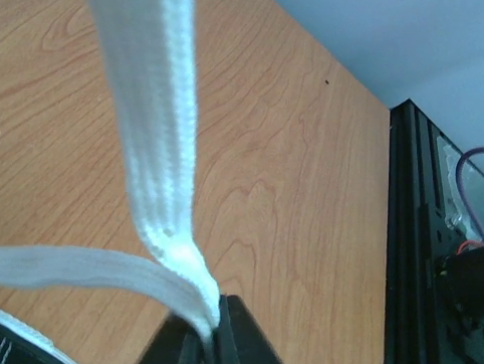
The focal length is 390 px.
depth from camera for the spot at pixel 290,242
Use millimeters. 294 mm.
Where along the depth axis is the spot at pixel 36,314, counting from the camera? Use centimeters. 16.6 cm.
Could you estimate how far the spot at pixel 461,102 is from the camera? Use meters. 0.596 m.
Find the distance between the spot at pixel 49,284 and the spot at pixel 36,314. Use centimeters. 1.4 cm.
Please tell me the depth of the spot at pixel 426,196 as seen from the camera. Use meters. 0.477 m.
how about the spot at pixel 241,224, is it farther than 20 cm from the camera Yes.
